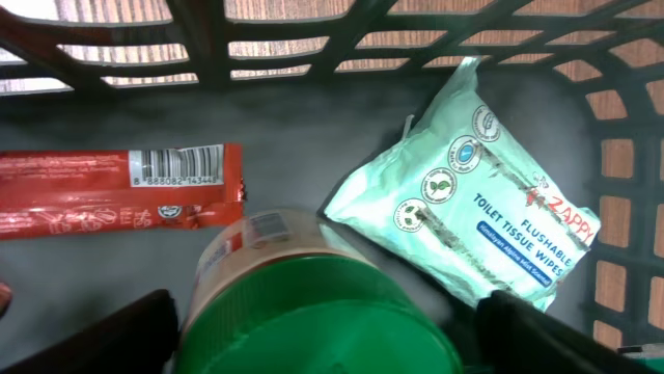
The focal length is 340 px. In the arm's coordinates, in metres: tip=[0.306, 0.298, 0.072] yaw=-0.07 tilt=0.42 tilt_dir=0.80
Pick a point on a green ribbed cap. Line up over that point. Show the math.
Green ribbed cap: at (314, 316)
Where the gripper would land: (329, 307)
Gap right in the image ~ -0.010 m
Gap up in the image ~ 0.013 m, after correcting for the viewing angle (in raw pixels, the point is below the landing spot)
Image right, in the arm's axes = (cos(yaw), sin(yaw)) = (cos(-0.07), sin(-0.07)) = (0.998, -0.070)
Image up, in the arm's axes = (-sin(yaw), cos(yaw)) = (0.070, 0.998)
Move = gap right * image right + gap up * image up = -0.010 * (0.998, -0.070) + 0.013 * (0.070, 0.998) = (-0.009, 0.014) m
Goal = tip + move = (0.306, 0.298) + (-0.009, 0.014) = (0.297, 0.312) m
Length of the move = sqrt((-0.009)**2 + 0.014**2) = 0.017 m
Lined up before moving (within 0.02 m)? 0.017 < 0.02, so yes
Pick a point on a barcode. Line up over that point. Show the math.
Barcode: at (188, 166)
Where the gripper would land: (329, 307)
Gap right in the image ~ -0.041 m
Gap up in the image ~ 0.037 m
Image right, in the arm's axes = (cos(yaw), sin(yaw)) = (cos(-0.07), sin(-0.07)) = (0.998, -0.070)
Image up, in the arm's axes = (-sin(yaw), cos(yaw)) = (0.070, 0.998)
Move = gap right * image right + gap up * image up = -0.041 * (0.998, -0.070) + 0.037 * (0.070, 0.998) = (-0.038, 0.040) m
Goal = tip + move = (0.306, 0.298) + (-0.038, 0.040) = (0.268, 0.338) m
Length of the move = sqrt((-0.038)**2 + 0.040**2) = 0.055 m
Lined up before moving (within 0.02 m)? 0.055 >= 0.02, so no
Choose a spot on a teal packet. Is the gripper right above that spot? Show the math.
Teal packet: at (454, 201)
Where the gripper would land: (329, 307)
Gap right in the image ~ 0.058 m
Gap up in the image ~ 0.024 m
Image right, in the arm's axes = (cos(yaw), sin(yaw)) = (cos(-0.07), sin(-0.07)) = (0.998, -0.070)
Image up, in the arm's axes = (-sin(yaw), cos(yaw)) = (0.070, 0.998)
Move = gap right * image right + gap up * image up = 0.058 * (0.998, -0.070) + 0.024 * (0.070, 0.998) = (0.060, 0.020) m
Goal = tip + move = (0.306, 0.298) + (0.060, 0.020) = (0.366, 0.318) m
Length of the move = sqrt(0.060**2 + 0.020**2) = 0.063 m
Lined up (within 0.02 m)? 0.063 >= 0.02, so no
